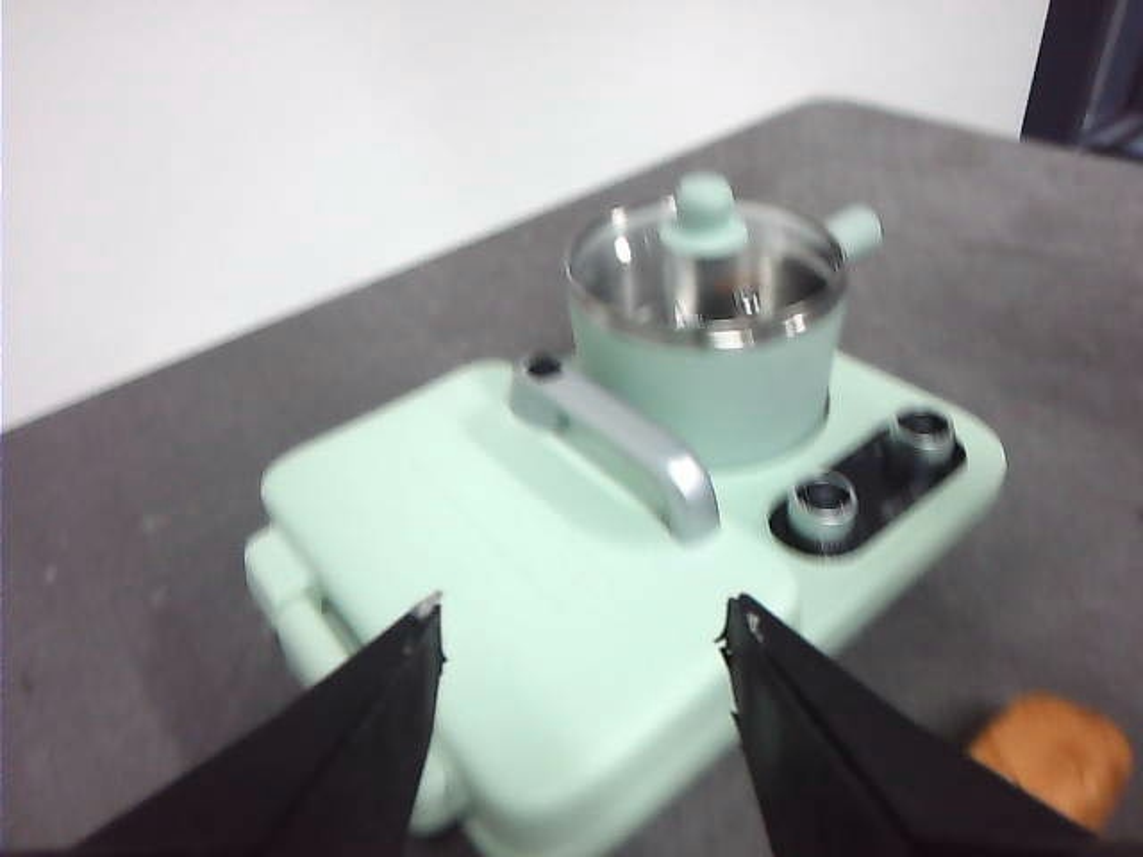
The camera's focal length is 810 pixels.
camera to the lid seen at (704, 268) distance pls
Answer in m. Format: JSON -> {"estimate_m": 0.445}
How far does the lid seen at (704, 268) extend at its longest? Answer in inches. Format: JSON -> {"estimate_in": 6.1}
